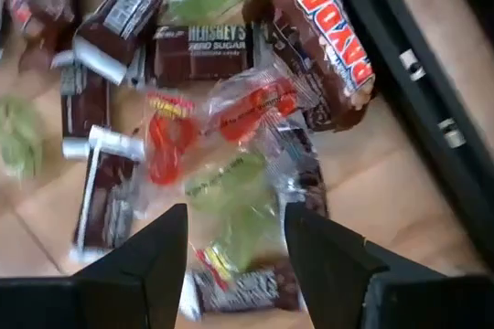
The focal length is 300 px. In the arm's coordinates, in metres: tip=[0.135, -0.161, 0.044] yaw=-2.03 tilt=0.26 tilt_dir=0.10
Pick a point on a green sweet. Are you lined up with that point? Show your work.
Green sweet: at (230, 184)
Where the gripper would land: (246, 184)
Gap right in the image ≈ -0.009 m
Gap up in the image ≈ 0.000 m
Image right, in the arm's axes = (cos(yaw), sin(yaw)) = (cos(-2.03), sin(-2.03)) = (-0.443, -0.896)
Image up, in the arm's axes = (-sin(yaw), cos(yaw)) = (0.896, -0.443)
Move = gap right × image right + gap up × image up = -0.009 × (-0.443, -0.896) + 0.000 × (0.896, -0.443) = (0.004, 0.008) m
New position = tip + move = (0.135, -0.161) + (0.004, 0.008) = (0.139, -0.153) m
Distance to move = √(0.004² + 0.008²) = 0.009 m
Lined up (within 0.02 m)? 0.009 < 0.02, so yes
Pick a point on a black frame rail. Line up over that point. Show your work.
Black frame rail: at (426, 101)
Where the gripper would land: (246, 184)
Gap right in the image ≈ 0.085 m
Gap up in the image ≈ 0.044 m
Image right, in the arm's axes = (cos(yaw), sin(yaw)) = (cos(-2.03), sin(-2.03)) = (-0.443, -0.896)
Image up, in the arm's axes = (-sin(yaw), cos(yaw)) = (0.896, -0.443)
Move = gap right × image right + gap up × image up = 0.085 × (-0.443, -0.896) + 0.044 × (0.896, -0.443) = (0.002, -0.096) m
New position = tip + move = (0.135, -0.161) + (0.002, -0.096) = (0.137, -0.257) m
Distance to move = √(0.002² + (-0.096)²) = 0.096 m
Lined up before moving (within 0.02 m)? 0.096 ≥ 0.02, so no
